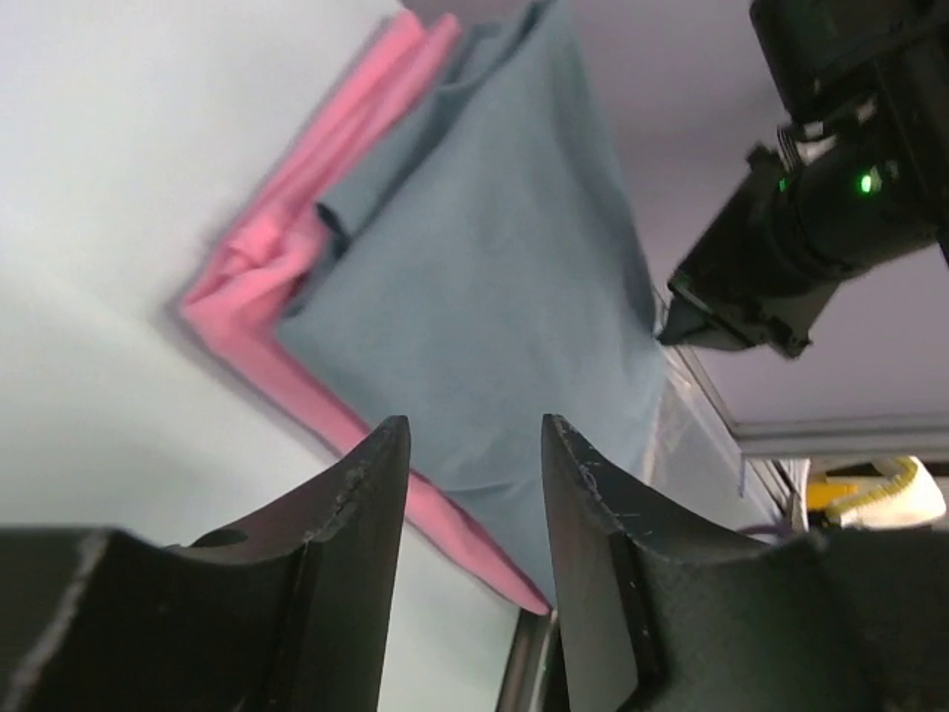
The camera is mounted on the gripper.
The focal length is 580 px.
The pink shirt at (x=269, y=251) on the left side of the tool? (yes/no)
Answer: Yes
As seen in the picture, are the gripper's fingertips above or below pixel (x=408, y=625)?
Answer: Above
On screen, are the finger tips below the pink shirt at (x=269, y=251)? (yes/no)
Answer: Yes
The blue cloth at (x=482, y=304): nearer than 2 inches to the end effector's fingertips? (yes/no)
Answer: No
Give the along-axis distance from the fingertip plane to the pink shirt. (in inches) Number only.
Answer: 2.9
